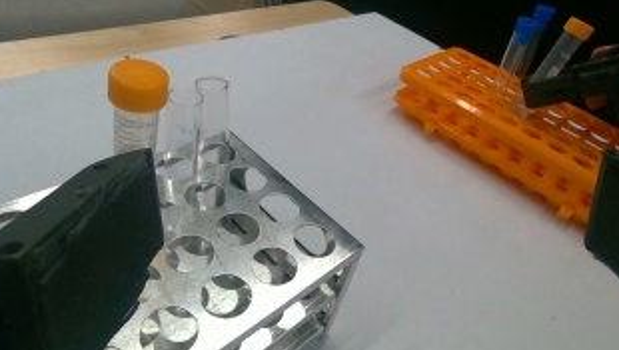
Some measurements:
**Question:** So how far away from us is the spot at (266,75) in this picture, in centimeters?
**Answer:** 44.2 cm

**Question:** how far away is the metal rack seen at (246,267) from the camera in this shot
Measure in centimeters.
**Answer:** 17.2 cm

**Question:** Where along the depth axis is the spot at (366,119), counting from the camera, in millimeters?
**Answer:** 417 mm

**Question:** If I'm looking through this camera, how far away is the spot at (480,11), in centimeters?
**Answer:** 111.3 cm

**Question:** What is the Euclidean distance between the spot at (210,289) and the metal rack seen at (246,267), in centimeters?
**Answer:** 1.6 cm

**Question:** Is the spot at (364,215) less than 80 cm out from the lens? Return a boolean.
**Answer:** true

